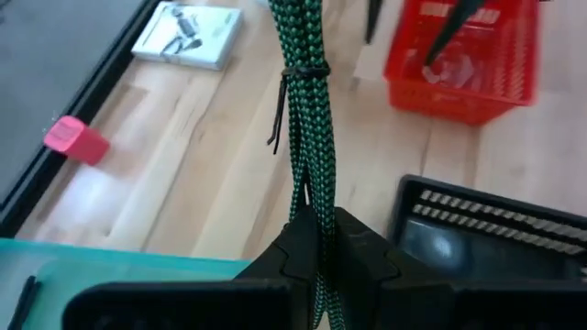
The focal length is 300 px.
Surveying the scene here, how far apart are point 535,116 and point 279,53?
26.4cm

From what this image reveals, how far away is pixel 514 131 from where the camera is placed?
10.58 inches

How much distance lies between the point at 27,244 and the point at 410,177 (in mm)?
349

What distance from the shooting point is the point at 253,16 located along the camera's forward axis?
370mm

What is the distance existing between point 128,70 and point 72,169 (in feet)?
0.44

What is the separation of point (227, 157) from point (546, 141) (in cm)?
29.2

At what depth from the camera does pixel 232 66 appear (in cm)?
34.1

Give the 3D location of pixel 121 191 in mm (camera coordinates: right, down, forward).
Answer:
(-174, 23, 294)

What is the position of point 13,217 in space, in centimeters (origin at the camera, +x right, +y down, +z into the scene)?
(-28.0, 4.9, 29.1)

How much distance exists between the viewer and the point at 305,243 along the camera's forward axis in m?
0.07

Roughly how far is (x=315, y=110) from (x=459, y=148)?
0.23 metres

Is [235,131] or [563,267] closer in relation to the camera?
[563,267]

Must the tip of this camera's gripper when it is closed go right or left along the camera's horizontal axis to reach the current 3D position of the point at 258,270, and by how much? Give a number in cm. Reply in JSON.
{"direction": "left", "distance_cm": 1.8}

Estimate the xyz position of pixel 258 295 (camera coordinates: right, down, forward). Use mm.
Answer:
(-4, 15, 35)

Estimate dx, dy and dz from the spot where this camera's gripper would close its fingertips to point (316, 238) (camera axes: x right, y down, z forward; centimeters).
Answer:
(-0.5, 0.0, -3.0)

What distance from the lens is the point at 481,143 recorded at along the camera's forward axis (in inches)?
10.56

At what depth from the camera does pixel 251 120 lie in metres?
0.31

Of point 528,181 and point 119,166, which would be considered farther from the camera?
point 119,166

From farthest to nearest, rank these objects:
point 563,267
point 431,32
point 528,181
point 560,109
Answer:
point 431,32, point 560,109, point 528,181, point 563,267

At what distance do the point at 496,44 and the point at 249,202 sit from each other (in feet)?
0.95

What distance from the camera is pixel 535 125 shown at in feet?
0.88

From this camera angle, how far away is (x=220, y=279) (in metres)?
0.24

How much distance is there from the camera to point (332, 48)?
13.19 inches

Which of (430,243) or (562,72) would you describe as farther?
(562,72)

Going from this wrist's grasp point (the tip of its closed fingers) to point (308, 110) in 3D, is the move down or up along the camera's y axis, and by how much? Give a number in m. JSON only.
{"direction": "up", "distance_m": 0.035}

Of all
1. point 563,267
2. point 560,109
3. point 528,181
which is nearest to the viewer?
point 563,267

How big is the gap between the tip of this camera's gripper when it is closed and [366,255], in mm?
42
